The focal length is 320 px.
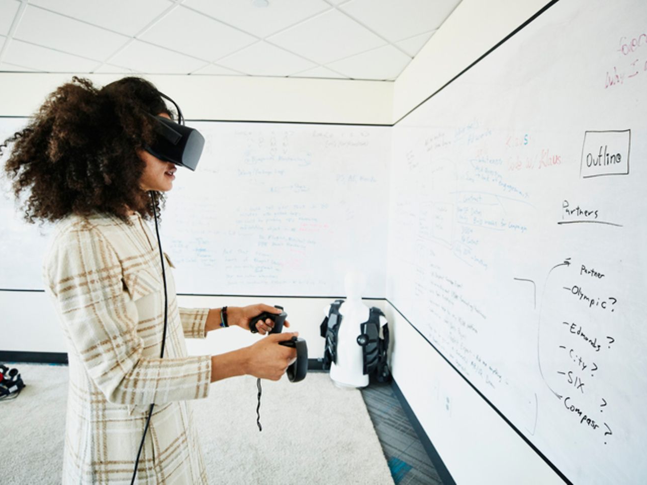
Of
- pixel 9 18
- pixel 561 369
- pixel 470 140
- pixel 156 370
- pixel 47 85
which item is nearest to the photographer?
pixel 156 370

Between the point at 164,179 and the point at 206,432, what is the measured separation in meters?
1.74

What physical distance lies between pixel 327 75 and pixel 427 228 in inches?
58.5

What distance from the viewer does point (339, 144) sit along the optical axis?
8.53 ft

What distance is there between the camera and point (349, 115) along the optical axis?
2.58m

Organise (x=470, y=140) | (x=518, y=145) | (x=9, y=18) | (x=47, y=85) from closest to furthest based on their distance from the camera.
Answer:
(x=518, y=145) < (x=470, y=140) < (x=9, y=18) < (x=47, y=85)

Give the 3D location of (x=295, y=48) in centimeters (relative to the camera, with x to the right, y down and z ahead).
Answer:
(-18, -125, 206)

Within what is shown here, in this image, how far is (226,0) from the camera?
5.09ft

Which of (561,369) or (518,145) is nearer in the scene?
(561,369)

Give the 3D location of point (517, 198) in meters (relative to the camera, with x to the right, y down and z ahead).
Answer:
(0.65, -0.15, 1.08)

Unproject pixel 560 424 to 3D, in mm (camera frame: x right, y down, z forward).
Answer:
(656, 505, 894)

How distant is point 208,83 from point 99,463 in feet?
8.50

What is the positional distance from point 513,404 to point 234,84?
271cm

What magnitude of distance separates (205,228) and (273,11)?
1.65m

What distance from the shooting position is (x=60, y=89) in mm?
739

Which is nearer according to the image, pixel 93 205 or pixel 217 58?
pixel 93 205

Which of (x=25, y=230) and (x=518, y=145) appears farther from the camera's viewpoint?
(x=25, y=230)

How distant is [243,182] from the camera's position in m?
2.63

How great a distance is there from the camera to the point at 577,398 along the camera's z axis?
837 mm

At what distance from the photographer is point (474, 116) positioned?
4.45ft

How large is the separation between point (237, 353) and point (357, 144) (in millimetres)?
2173

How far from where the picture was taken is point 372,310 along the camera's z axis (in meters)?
2.42

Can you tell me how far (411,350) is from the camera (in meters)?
2.10
